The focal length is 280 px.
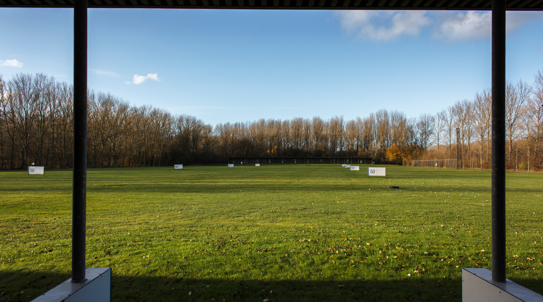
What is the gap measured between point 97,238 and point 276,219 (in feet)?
14.6

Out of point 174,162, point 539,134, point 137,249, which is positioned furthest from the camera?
point 174,162

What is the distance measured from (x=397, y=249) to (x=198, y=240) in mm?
4027

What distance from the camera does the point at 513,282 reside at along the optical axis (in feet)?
7.39

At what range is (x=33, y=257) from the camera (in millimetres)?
4953

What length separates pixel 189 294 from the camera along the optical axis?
371 cm

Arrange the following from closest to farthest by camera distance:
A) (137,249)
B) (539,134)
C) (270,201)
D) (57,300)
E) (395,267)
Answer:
(57,300)
(395,267)
(137,249)
(270,201)
(539,134)

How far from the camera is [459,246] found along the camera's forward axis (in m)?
5.56

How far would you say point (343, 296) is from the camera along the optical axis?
12.0ft

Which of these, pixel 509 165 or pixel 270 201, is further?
pixel 509 165

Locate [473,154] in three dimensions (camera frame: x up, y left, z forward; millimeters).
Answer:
(-805, -41096, 57062)

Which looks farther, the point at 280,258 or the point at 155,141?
the point at 155,141

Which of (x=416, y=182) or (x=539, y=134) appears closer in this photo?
(x=416, y=182)

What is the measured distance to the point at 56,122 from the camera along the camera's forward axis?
53.1 m

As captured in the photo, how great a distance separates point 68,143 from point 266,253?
214 feet

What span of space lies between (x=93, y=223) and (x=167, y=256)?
12.9 feet

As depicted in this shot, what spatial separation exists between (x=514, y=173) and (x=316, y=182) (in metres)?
33.0

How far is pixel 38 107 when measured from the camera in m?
49.9

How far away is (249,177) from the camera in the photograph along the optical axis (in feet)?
87.8

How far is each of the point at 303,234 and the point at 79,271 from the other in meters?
4.98

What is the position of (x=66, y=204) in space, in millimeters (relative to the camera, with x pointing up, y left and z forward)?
(-2048, 7862, 10758)

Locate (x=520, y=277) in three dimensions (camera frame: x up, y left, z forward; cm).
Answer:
(-189, -372, 418)

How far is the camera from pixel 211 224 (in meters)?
7.52
